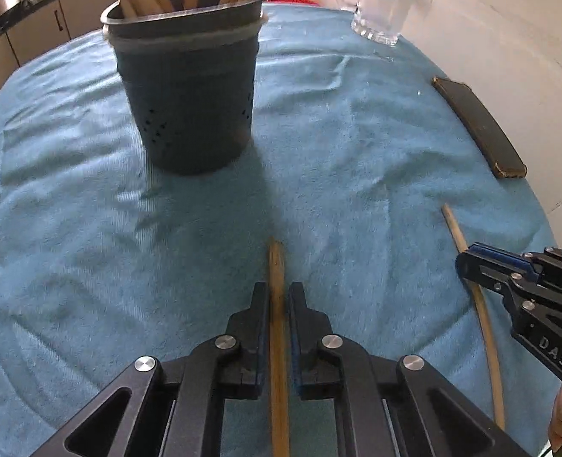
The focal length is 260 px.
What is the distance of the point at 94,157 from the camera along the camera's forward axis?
0.152 metres

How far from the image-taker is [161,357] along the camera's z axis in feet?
0.359

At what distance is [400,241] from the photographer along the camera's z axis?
0.156 metres

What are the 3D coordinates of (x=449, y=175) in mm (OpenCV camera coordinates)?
(147, -45, 191)

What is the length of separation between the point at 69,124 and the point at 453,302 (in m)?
0.336

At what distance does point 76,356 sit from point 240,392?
10.8 cm

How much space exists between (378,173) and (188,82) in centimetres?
13.9

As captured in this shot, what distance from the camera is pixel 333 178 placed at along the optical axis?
16.9 centimetres

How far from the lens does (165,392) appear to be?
5.9 cm

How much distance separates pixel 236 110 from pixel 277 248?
0.256 feet

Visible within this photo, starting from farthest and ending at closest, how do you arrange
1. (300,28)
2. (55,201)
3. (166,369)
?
(300,28), (55,201), (166,369)

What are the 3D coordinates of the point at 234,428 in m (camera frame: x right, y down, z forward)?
(-0.022, 0.097, 0.099)

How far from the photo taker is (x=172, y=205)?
145mm

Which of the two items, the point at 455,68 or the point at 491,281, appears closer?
the point at 491,281

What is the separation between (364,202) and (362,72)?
17.7 cm

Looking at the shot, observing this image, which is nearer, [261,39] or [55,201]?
[55,201]

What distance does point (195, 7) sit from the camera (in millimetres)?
103

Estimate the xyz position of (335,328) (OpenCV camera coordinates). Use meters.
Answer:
(0.028, 0.052, 0.128)

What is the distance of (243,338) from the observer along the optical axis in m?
0.081

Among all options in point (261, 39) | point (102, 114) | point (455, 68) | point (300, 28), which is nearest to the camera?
point (102, 114)

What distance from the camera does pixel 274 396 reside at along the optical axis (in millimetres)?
108

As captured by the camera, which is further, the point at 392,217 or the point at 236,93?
the point at 392,217

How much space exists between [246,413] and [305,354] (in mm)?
64
